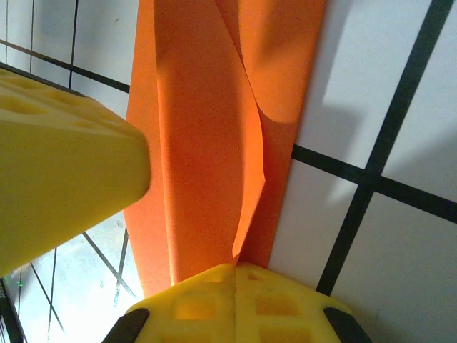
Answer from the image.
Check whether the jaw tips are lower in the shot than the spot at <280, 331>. no
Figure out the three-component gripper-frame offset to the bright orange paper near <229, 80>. left by 2 millimetres, up by 59 millimetres and forward by 26 millimetres
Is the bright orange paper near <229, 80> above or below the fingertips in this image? above
